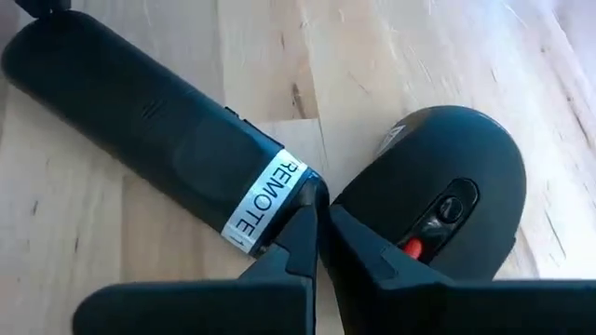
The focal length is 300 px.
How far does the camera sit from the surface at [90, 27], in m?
Approx. 0.117 m.
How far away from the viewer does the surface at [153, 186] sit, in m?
Approx. 0.119 m.
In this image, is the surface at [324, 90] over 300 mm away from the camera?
No.
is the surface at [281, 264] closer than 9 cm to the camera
Yes.
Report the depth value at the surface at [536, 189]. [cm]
Approx. 14.6 cm.
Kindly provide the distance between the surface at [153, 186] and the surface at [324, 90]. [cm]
Approx. 8.6 cm.
